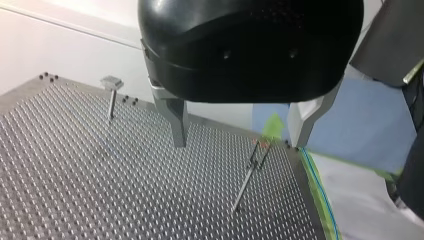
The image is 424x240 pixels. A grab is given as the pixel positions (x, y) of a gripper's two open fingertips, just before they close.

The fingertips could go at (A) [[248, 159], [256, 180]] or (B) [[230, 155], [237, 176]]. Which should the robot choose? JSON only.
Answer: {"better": "A", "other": "misses"}

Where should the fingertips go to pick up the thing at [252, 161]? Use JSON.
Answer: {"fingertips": [[247, 159], [255, 180]]}

